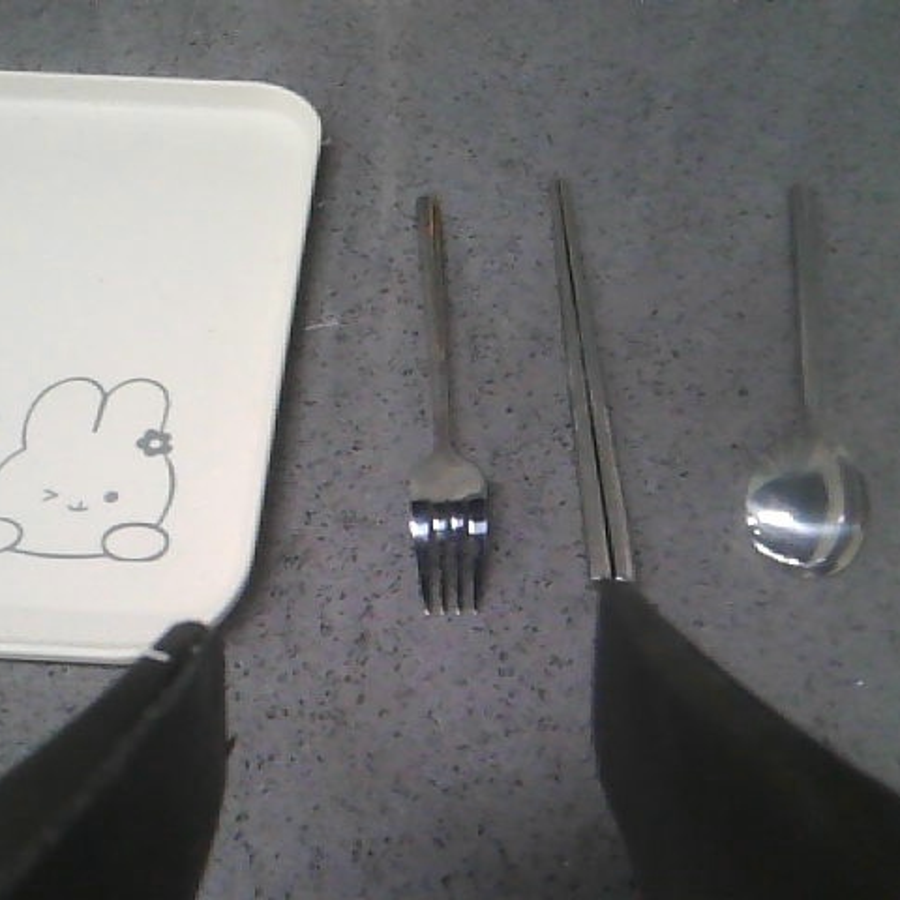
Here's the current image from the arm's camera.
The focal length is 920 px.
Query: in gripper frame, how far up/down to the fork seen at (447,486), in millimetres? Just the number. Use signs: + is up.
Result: -51
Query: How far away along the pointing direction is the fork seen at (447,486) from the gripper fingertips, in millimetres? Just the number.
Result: 175
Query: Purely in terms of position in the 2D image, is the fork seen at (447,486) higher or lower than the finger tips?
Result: higher
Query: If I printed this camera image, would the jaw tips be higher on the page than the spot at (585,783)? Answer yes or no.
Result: yes
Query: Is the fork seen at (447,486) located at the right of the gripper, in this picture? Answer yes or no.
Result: yes
